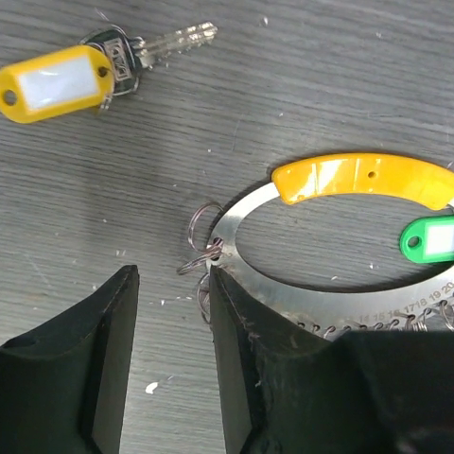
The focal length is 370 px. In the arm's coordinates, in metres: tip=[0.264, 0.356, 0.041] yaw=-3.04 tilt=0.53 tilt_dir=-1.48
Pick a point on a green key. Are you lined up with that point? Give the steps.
Green key: at (439, 236)
Spot straight below the gripper: (173, 249)
Offset right in the picture ≈ 0.124 m
Offset up in the picture ≈ 0.005 m
Picture right, in the arm's axes = (cos(yaw), sin(yaw)) = (cos(-3.04), sin(-3.04)) = (-0.995, -0.101)
Picture up, in the arm's axes = (-sin(yaw), cos(yaw)) = (0.101, -0.995)
Move = offset right × picture right + offset up × picture up = 0.124 × (-0.995, -0.101) + 0.005 × (0.101, -0.995) = (-0.123, -0.017) m
Goal = tip + move = (0.264, 0.356) + (-0.123, -0.017) = (0.141, 0.339) m
Length of the move = √((-0.123)² + (-0.017)²) = 0.124 m
Lined up (within 0.02 m)? 0.124 ≥ 0.02, so no
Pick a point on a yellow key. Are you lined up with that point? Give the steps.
Yellow key: at (56, 85)
Spot straight below the gripper: (173, 249)
Offset right in the picture ≈ -0.045 m
Offset up in the picture ≈ 0.072 m
Picture right, in the arm's axes = (cos(yaw), sin(yaw)) = (cos(-3.04), sin(-3.04)) = (-0.995, -0.101)
Picture up, in the arm's axes = (-sin(yaw), cos(yaw)) = (0.101, -0.995)
Move = offset right × picture right + offset up × picture up = -0.045 × (-0.995, -0.101) + 0.072 × (0.101, -0.995) = (0.052, -0.067) m
Goal = tip + move = (0.264, 0.356) + (0.052, -0.067) = (0.316, 0.289) m
Length of the move = √(0.052² + (-0.067)²) = 0.085 m
Lined up (within 0.02 m)? 0.085 ≥ 0.02, so no
